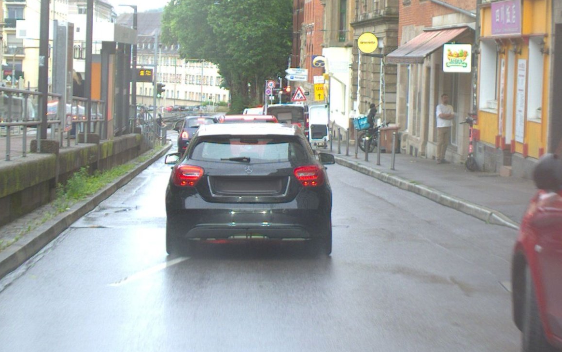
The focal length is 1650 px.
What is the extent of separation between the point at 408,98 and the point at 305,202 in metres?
45.8

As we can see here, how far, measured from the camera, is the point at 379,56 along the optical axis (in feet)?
233

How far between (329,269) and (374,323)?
3914 millimetres

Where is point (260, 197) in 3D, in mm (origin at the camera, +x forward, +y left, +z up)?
(16682, 208, -210)

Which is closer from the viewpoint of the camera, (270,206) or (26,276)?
(26,276)

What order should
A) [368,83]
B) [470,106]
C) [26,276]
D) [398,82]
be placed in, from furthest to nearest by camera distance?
[368,83] > [398,82] > [470,106] > [26,276]

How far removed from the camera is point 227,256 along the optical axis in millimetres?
16929

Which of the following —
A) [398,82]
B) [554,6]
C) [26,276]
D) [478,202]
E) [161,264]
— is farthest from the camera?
[398,82]

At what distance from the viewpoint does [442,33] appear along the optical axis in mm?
47297

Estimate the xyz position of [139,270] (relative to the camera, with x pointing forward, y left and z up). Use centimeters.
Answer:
(1626, 139, -92)

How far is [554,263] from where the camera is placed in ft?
30.8

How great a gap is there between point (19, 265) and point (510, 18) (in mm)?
22921

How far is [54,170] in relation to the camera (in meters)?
22.1

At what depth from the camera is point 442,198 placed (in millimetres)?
29201

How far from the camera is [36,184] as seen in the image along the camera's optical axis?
20.2 meters

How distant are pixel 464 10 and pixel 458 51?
5318mm

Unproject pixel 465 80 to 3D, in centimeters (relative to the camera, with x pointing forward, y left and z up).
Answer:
(4695, -521, 269)

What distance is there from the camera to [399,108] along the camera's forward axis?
58.2 m

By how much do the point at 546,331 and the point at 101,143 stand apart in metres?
23.9

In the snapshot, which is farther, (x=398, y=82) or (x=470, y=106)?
(x=398, y=82)

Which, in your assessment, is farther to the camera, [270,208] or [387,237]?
[387,237]

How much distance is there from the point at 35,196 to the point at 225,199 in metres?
5.01

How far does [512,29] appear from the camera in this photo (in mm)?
36452
